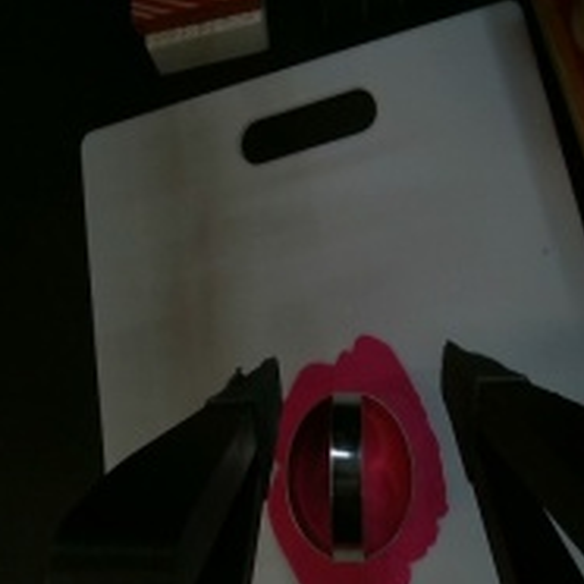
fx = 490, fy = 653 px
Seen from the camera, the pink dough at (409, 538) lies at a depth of 22.9cm.
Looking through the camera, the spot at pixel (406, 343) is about 25.0cm away.
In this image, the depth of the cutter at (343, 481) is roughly 17.7cm.
